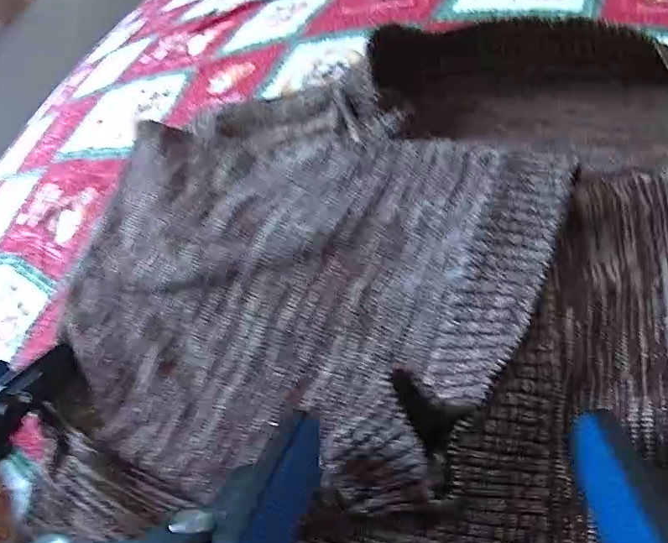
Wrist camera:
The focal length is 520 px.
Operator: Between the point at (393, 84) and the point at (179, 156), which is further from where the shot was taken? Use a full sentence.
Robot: Checking the point at (179, 156) against the point at (393, 84), the farther from the camera turns out to be the point at (179, 156).
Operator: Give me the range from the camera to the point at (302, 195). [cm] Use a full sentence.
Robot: The camera sees the point at (302, 195) at a depth of 20.4 centimeters.
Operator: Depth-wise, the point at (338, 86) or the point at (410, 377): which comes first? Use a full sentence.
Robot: Of the point at (338, 86) and the point at (410, 377), the lower depth value goes to the point at (410, 377).
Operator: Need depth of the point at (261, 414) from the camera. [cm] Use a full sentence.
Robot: The distance from the camera to the point at (261, 414) comes out to 16.4 centimeters.
